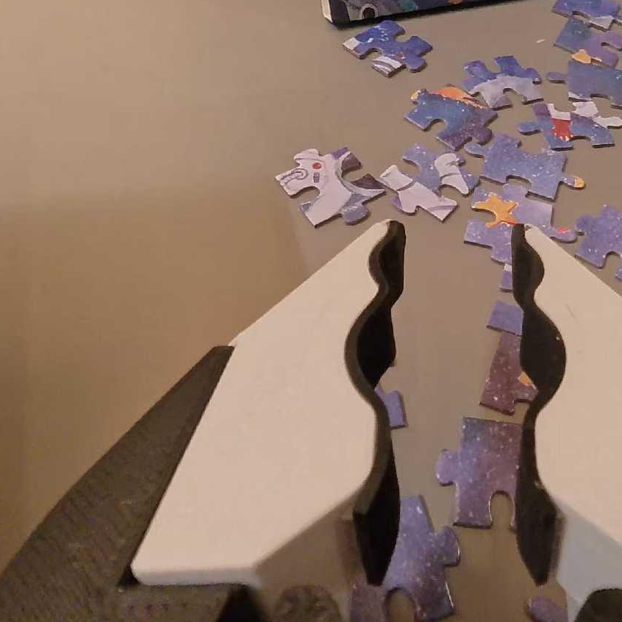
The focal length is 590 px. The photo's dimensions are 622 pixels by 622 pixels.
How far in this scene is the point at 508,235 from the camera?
0.209m

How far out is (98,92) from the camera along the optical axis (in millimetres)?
257

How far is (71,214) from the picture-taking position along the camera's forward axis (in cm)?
22.6

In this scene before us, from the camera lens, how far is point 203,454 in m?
0.083

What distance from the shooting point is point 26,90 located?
25.8 centimetres

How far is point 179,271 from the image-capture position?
21.1cm

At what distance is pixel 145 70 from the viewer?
0.262 metres

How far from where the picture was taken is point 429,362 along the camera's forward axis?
0.186 metres
